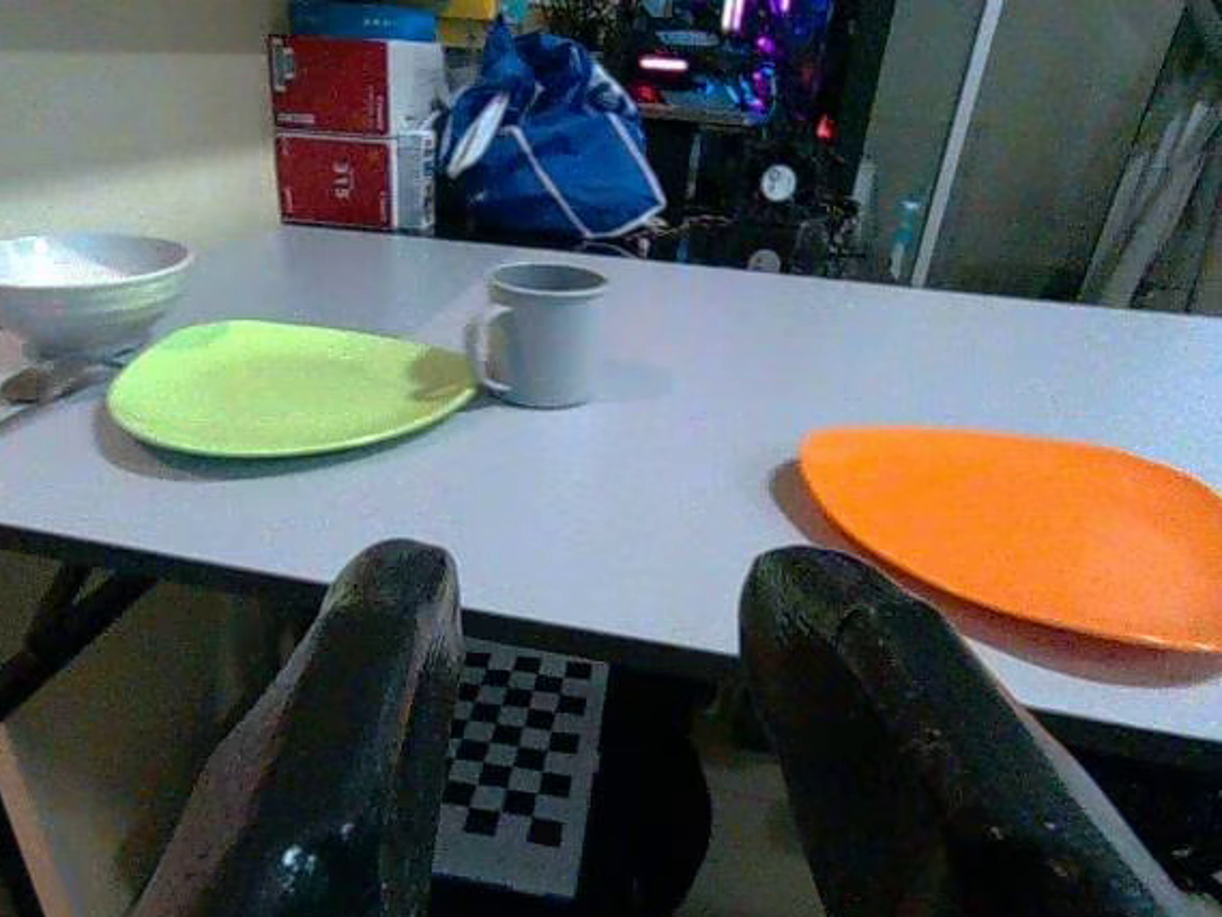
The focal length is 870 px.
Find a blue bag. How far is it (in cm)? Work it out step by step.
Position in the image: (546, 149)
Endpoints: (439, 128), (644, 145)
Size in the image = √((644 − 439)² + (145 − 128)²) = 206 px
Actual size ≈ 24.2 cm
Depth = focal length × actual size ÷ size in the image = 870 × 24.2 ÷ 206 = 102.2 cm
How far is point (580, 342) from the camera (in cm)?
52.5
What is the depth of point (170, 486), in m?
0.438
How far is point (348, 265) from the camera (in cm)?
84.2
